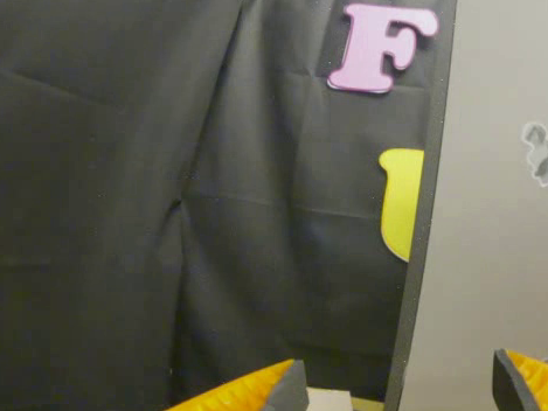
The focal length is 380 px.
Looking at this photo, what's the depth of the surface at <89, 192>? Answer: 83.6cm
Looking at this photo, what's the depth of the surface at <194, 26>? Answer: 100.6cm
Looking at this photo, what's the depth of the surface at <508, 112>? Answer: 29.4cm
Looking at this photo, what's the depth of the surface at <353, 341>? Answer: 95.9cm
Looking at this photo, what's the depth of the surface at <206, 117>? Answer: 112.1cm
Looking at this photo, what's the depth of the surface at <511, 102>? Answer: 29.2cm
